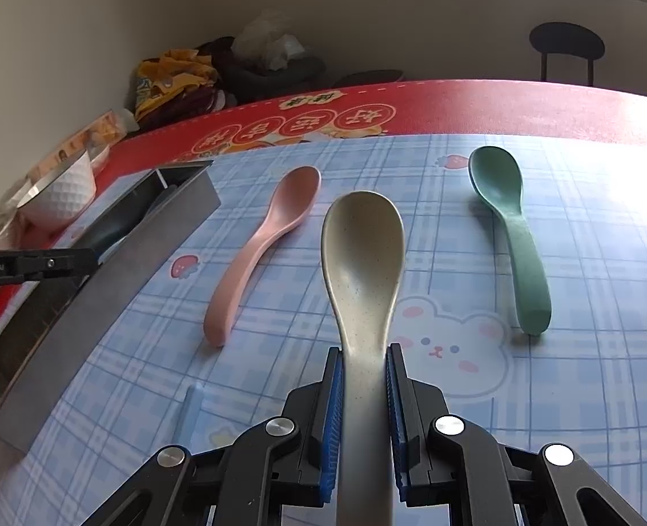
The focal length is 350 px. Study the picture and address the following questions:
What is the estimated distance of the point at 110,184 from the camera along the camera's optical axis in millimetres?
484

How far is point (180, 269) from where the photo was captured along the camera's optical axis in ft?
0.817

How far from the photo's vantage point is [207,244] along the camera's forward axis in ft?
0.863

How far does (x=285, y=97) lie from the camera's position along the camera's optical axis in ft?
1.736

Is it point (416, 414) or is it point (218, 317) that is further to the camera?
point (218, 317)

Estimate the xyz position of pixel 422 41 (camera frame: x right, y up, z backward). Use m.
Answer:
(0.302, 0.731, -0.963)

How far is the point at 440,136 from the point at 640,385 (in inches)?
10.46

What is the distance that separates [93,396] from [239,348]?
0.367 ft

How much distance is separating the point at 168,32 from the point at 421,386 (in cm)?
134.1

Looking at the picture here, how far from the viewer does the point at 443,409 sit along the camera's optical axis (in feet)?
0.269

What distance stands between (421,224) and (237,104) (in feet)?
3.013

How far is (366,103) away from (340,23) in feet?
2.780

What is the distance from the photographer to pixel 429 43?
958 millimetres

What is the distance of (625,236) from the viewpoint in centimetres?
15.8

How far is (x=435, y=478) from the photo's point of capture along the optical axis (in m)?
0.062

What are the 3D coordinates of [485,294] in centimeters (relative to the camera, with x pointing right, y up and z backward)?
(8.0, -1.6, -16.2)

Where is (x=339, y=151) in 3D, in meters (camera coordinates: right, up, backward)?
(0.014, 0.105, -0.322)

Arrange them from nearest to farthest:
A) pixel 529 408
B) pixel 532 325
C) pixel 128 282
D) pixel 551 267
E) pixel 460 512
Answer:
pixel 460 512 < pixel 529 408 < pixel 532 325 < pixel 551 267 < pixel 128 282

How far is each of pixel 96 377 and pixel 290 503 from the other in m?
0.194

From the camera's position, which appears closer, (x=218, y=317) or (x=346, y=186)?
(x=218, y=317)

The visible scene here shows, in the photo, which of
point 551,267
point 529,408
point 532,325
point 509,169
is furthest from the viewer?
point 509,169

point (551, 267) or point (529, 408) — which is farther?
point (551, 267)

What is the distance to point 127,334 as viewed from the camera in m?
0.213
